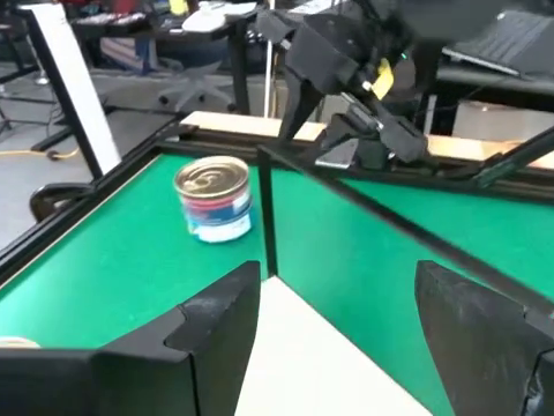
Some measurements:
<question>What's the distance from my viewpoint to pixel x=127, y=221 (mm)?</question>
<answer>504</answer>
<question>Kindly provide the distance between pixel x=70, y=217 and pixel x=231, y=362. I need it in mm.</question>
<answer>501</answer>
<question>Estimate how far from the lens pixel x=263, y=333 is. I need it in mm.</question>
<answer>300</answer>
